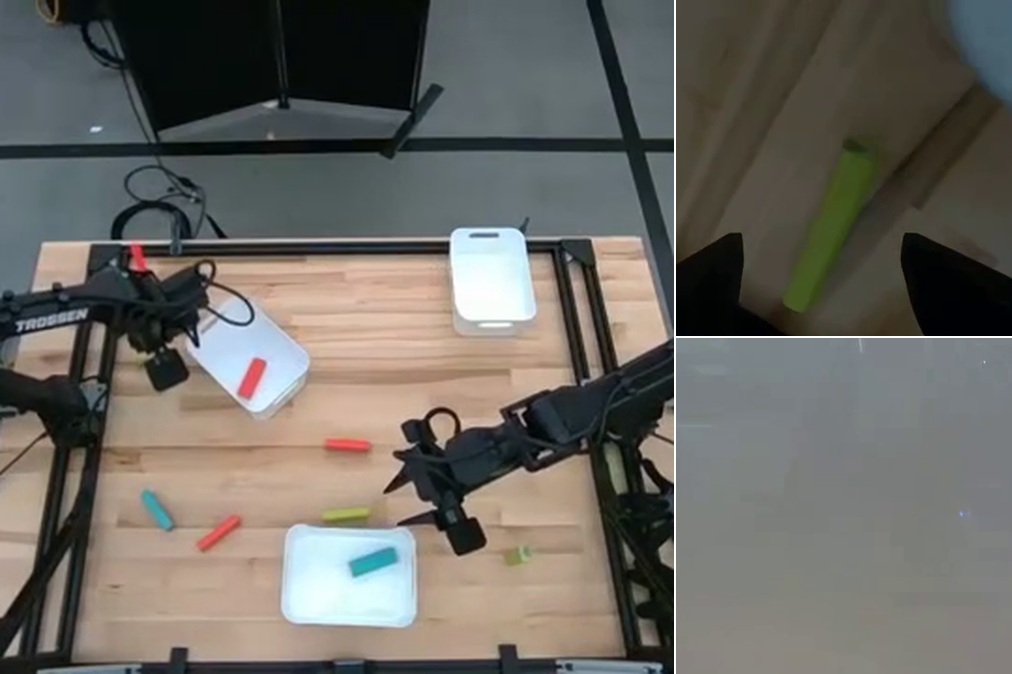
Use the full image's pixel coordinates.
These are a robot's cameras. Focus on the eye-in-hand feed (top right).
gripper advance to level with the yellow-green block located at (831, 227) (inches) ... 1
